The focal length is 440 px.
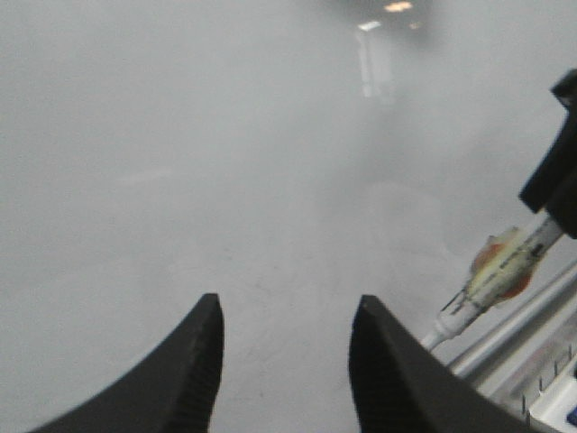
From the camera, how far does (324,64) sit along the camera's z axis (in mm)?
260

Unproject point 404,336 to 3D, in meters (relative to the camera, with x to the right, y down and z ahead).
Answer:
(0.024, 0.028, 0.091)

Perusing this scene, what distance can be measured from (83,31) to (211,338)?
0.149 meters

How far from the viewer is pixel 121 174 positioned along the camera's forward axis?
0.195 meters

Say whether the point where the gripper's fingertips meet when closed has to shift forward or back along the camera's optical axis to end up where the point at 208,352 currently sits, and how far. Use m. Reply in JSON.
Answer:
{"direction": "back", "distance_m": 0.026}

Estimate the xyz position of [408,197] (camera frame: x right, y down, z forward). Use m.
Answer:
(0.085, -0.001, 0.317)

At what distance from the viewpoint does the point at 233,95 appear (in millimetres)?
226

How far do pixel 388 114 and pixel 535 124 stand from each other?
21.1 centimetres

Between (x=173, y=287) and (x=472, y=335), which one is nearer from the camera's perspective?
(x=173, y=287)

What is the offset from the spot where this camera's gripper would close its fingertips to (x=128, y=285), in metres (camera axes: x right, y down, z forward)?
(-0.072, 0.006, 0.084)

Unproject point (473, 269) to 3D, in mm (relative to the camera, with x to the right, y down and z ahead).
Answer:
(99, 38, 239)

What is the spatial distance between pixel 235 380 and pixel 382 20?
0.234 meters

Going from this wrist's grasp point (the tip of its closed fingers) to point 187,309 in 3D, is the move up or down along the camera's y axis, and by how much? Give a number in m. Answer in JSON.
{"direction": "down", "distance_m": 0.022}

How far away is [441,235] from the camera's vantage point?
34.4cm

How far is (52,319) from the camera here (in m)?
0.183

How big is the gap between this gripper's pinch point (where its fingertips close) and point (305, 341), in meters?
0.160

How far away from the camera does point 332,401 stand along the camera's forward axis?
28.5 centimetres

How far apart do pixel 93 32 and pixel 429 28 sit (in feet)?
0.749

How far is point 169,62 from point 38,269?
0.342 ft

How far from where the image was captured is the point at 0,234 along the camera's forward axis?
0.170 meters

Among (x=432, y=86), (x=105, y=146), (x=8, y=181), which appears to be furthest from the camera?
(x=432, y=86)

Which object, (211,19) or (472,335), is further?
(472,335)

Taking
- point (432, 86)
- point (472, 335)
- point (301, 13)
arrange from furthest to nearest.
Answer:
point (472, 335) > point (432, 86) > point (301, 13)

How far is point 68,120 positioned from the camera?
181mm

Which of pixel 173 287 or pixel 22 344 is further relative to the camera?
pixel 173 287

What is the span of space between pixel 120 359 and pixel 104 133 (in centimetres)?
10.0

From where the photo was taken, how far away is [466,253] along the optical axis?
1.206 feet
